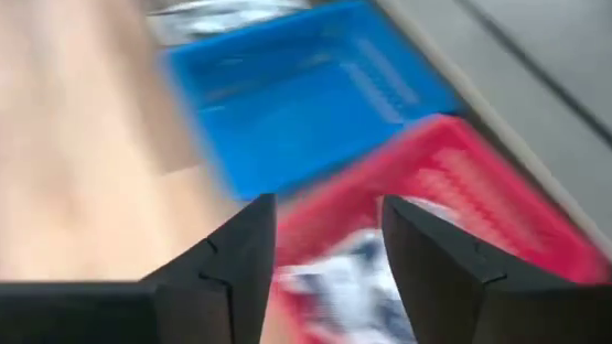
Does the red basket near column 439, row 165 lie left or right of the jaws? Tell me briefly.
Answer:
Should be right.
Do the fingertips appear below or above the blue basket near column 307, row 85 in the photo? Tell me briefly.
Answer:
The fingertips appear below the blue basket near column 307, row 85 in the photo.
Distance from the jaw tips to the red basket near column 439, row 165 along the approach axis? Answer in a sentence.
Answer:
That'd be 13 centimeters.
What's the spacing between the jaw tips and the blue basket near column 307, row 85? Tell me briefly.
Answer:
approx 20 centimeters
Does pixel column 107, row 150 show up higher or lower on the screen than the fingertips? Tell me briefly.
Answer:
Pixel column 107, row 150 is higher in the picture.
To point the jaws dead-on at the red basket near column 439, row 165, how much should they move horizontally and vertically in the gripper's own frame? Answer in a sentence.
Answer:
It's 9 centimeters right and 4 centimeters down in the gripper's frame.
